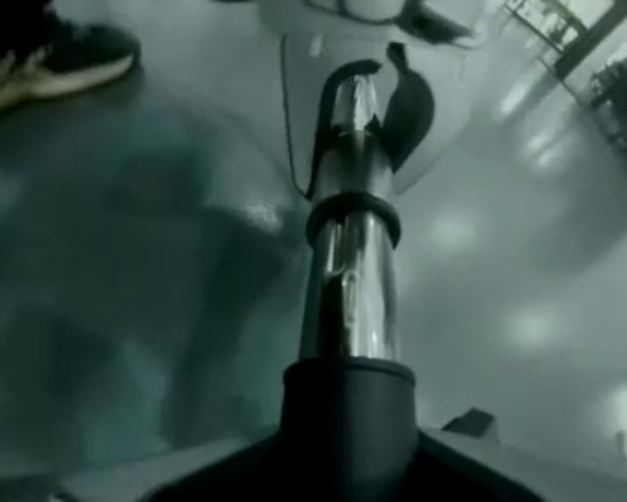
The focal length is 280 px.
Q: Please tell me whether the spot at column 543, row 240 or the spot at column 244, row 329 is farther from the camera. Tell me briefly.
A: Probably the spot at column 543, row 240.
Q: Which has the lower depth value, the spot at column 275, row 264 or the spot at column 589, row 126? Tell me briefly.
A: The spot at column 275, row 264, I think.
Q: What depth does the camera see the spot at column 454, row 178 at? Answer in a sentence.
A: That's 36.8 cm.
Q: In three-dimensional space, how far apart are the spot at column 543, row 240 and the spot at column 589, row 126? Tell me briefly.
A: approx 133.5 cm
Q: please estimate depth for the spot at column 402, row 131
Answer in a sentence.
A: It's 17.0 cm away.
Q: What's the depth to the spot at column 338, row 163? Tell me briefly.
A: Somewhere near 14.1 cm.
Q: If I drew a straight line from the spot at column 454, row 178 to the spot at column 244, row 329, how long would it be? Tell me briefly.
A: approx 34.4 cm
